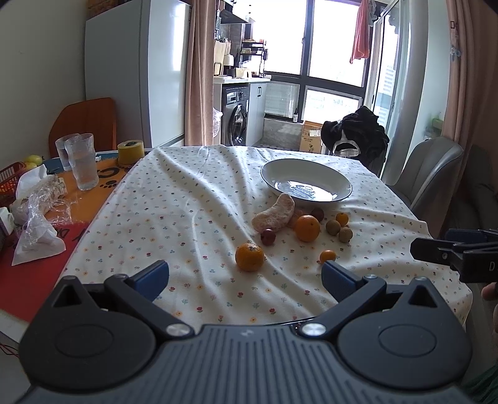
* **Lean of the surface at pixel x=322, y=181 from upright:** 64°
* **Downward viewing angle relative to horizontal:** 33°
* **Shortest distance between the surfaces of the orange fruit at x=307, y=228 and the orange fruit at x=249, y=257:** 9 cm
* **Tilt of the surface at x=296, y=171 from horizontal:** 31°
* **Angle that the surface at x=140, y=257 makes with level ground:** 0°
